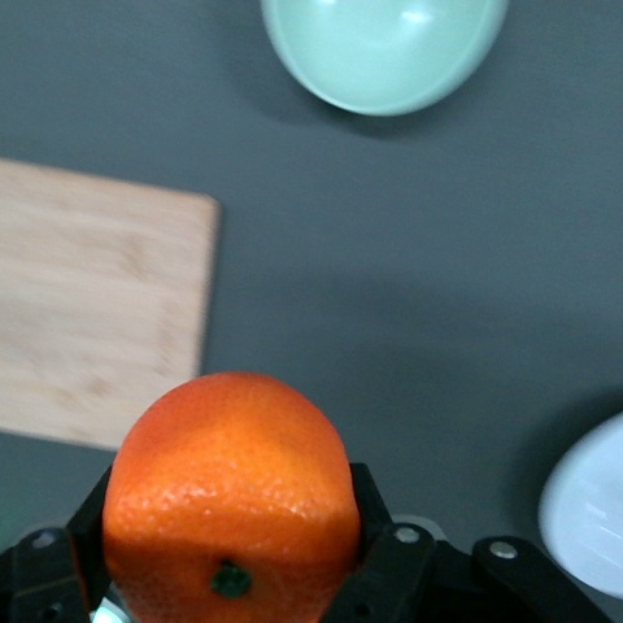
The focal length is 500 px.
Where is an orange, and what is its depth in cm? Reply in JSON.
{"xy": [231, 518], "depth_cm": 11.1}
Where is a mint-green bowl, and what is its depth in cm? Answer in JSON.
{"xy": [375, 57], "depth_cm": 32.9}
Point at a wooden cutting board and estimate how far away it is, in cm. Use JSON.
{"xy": [29, 299], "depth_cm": 40.8}
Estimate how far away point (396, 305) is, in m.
0.408
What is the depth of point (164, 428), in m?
0.125
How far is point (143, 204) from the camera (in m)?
0.376
